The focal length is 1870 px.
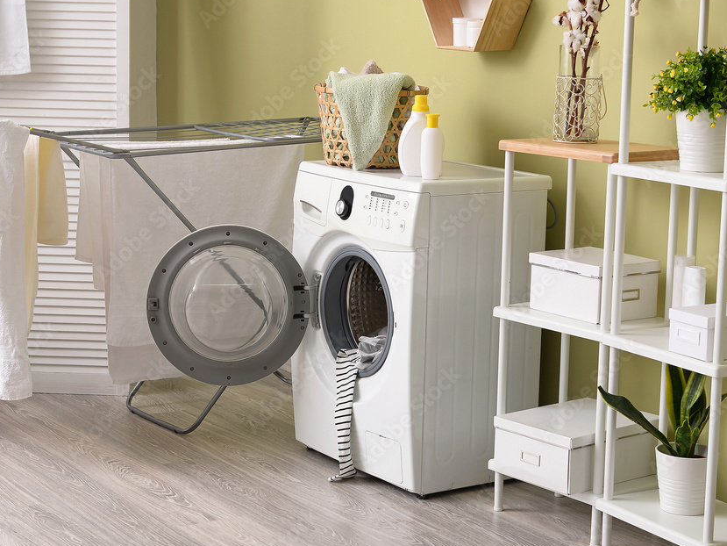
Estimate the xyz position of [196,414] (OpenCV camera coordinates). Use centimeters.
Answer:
(-56, 48, 629)

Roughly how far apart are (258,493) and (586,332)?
1.16 meters

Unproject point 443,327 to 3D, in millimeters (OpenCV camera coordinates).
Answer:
(204, 140, 4798)

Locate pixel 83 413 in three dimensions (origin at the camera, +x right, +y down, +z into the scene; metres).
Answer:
(-0.93, 0.47, 6.20)

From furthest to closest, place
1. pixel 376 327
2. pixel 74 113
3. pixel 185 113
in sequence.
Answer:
pixel 185 113, pixel 74 113, pixel 376 327

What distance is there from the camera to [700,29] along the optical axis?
4.17m

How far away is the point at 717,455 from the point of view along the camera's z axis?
12.7ft

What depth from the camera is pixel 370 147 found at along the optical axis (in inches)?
198

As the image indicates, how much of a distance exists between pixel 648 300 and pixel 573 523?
0.64 m

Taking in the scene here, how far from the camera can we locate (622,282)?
13.7 feet

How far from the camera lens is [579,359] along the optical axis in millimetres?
5136

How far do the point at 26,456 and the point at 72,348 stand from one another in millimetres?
1227

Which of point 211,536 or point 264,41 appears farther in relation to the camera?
point 264,41

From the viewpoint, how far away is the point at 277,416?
20.5 feet

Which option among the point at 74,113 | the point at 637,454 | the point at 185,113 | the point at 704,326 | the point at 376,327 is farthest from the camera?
the point at 185,113

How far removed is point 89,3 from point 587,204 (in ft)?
7.14

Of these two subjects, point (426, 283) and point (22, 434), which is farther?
point (22, 434)

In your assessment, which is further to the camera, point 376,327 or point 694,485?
point 376,327

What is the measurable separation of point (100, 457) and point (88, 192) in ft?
2.87

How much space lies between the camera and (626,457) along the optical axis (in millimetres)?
4479

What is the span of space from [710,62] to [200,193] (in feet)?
7.39

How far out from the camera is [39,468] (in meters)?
5.25

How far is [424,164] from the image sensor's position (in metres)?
4.77
